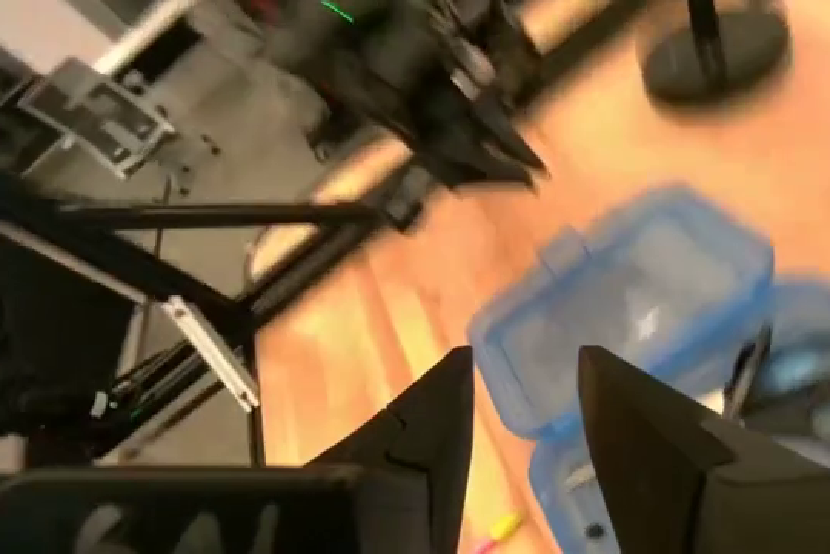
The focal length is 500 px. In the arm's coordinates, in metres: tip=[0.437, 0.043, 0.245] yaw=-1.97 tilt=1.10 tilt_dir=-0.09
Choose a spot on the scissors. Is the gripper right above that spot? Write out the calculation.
Scissors: pixel (793, 397)
Going straight down, the gripper lands at: (725, 541)
Error right in the picture ~ 0.057 m
Error up in the picture ~ 0.065 m
Picture right, in the arm's axes = (cos(yaw), sin(yaw)) = (cos(-1.97), sin(-1.97)) = (-0.389, -0.921)
Picture up, in the arm's axes = (-sin(yaw), cos(yaw)) = (0.921, -0.389)
Move = error right * picture right + error up * picture up = 0.057 * (-0.389, -0.921) + 0.065 * (0.921, -0.389) = (0.038, -0.078) m
Target = tip + move = (0.437, 0.043) + (0.038, -0.078) = (0.475, -0.035) m
Length of the move = sqrt(0.038**2 + (-0.078)**2) = 0.087 m
Lined up (within 0.02 m)? 0.087 >= 0.02, so no
